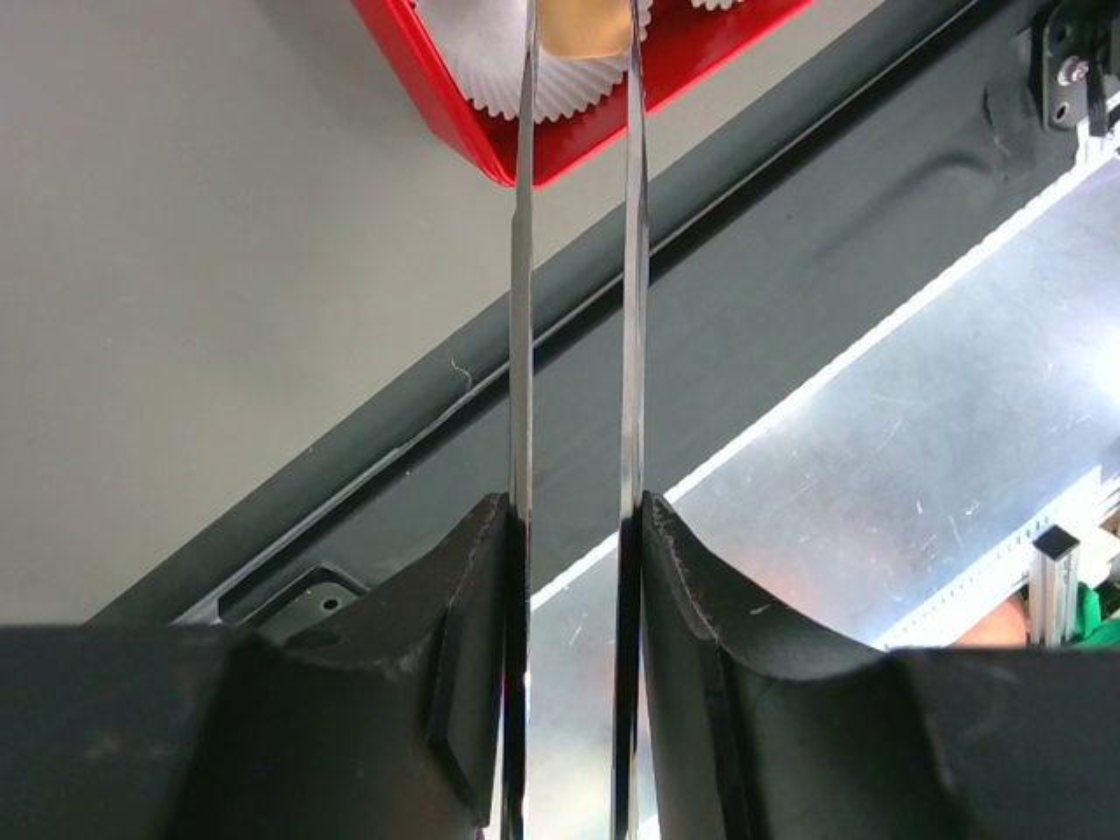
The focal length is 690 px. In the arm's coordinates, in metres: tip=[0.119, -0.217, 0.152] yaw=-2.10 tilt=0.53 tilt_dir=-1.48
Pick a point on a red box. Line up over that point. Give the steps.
Red box: at (690, 42)
Where the gripper would land: (413, 287)
Offset right in the picture ≈ 0.089 m
Offset up in the picture ≈ 0.081 m
Picture right, in the arm's axes = (cos(yaw), sin(yaw)) = (cos(-2.10), sin(-2.10)) = (-0.505, -0.863)
Picture up, in the arm's axes = (-sin(yaw), cos(yaw)) = (0.863, -0.505)
Move = offset right × picture right + offset up × picture up = 0.089 × (-0.505, -0.863) + 0.081 × (0.863, -0.505) = (0.025, -0.118) m
Target = tip + move = (0.119, -0.217) + (0.025, -0.118) = (0.144, -0.335) m
Length of the move = √(0.025² + (-0.118)²) = 0.121 m
Lined up already (within 0.02 m)? 0.121 ≥ 0.02, so no
